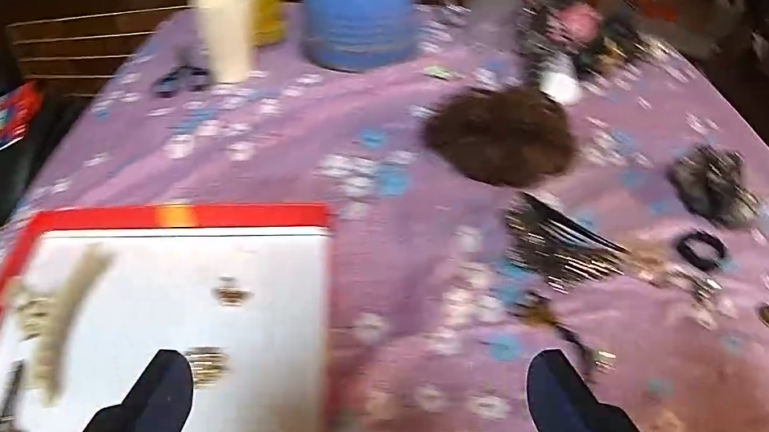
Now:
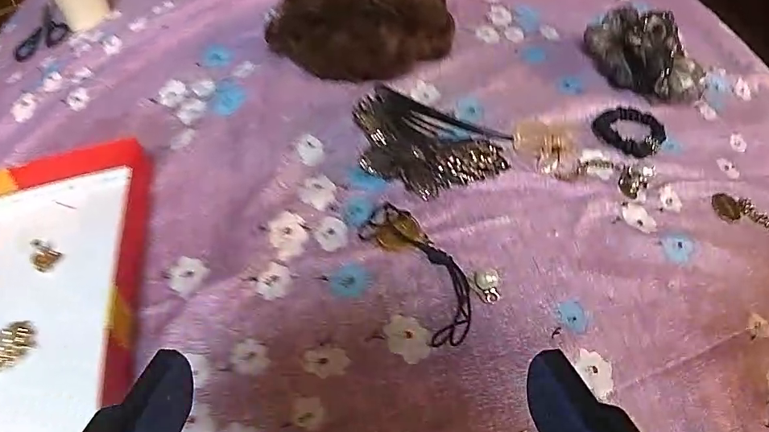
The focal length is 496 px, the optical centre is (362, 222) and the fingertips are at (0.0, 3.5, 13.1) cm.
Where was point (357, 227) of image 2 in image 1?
[507, 306]
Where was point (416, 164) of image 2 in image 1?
[554, 262]
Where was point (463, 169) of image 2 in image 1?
[586, 269]
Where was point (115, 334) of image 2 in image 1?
[324, 371]
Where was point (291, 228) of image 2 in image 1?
[458, 301]
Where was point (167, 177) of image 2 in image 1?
[342, 243]
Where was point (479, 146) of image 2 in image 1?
[599, 253]
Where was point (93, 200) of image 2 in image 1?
[276, 251]
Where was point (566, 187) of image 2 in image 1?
[657, 291]
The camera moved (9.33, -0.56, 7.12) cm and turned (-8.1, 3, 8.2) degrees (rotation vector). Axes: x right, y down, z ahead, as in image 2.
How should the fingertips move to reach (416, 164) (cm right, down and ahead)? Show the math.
Match in image 1: (554, 262)
Lens distortion: too large to triangulate
Depth: about 27.5 cm
Right of the camera = (x - centre x) * depth / focal length = (416 - 362) * 27.5 / 496 = 3.0 cm
Down from the camera = (y - centre y) * depth / focal length = (164 - 222) * 27.5 / 496 = -3.2 cm
From the fingertips = (right, down, depth) - fingertips = (3.0, -3.2, 27.5) - (0.0, 3.5, 13.1) = (3.0, -6.7, 14.4) cm
Between the fingers? no
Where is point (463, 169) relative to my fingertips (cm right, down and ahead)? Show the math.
Match in image 1: (586, 269)
Lens distortion: too large to triangulate
Depth: about 28.2 cm
Right of the camera: about 5.9 cm
Down from the camera: about -3.1 cm
From the fingertips = (right, down, depth) - fingertips = (5.9, -3.1, 28.2) - (0.0, 3.5, 13.1) = (5.9, -6.6, 15.1) cm
Between the fingers? no
